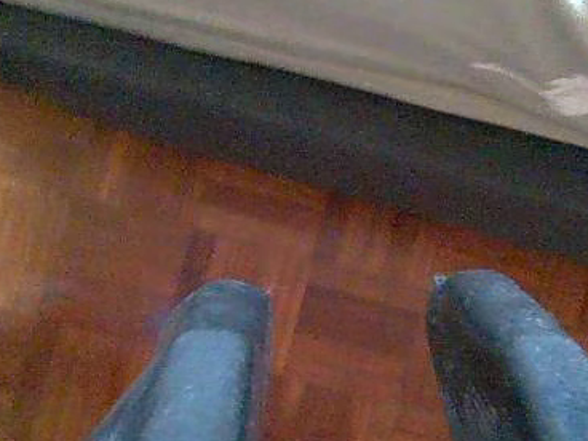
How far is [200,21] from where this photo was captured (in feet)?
1.33

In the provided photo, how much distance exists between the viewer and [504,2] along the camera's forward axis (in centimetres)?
33.2

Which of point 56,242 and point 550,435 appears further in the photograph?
point 56,242

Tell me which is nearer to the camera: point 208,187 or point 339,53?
point 339,53

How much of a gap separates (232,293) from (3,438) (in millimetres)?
699

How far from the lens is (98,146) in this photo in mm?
691

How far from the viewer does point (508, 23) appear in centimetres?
34.3

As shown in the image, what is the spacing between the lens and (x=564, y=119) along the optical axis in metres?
0.41

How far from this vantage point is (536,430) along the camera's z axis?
0.195 ft

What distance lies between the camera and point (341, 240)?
2.365 ft

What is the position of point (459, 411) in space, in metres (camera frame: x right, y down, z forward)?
(0.022, 0.026, 0.083)

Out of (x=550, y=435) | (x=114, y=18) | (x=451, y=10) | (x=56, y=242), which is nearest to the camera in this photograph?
(x=550, y=435)

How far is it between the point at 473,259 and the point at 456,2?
454 mm

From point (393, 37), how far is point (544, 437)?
0.34 meters

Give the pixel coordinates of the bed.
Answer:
(449, 146)

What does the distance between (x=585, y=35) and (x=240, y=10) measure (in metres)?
0.20

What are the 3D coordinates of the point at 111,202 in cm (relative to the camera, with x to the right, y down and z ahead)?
(-19.4, -1.9, 69.3)

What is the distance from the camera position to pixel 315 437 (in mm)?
717
